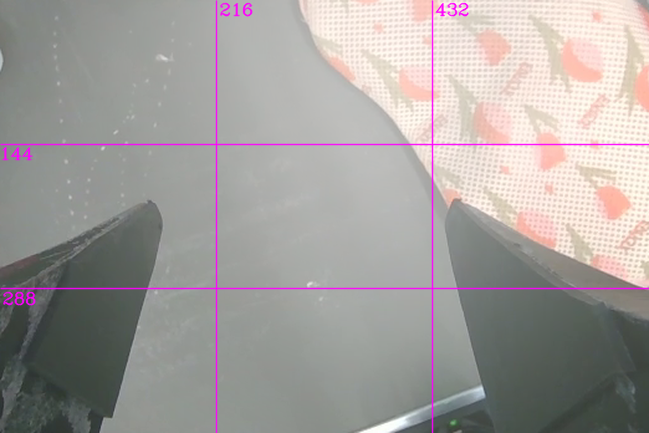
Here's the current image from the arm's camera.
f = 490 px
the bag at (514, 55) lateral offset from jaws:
right: 12.2cm
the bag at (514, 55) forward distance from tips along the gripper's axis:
14.4cm
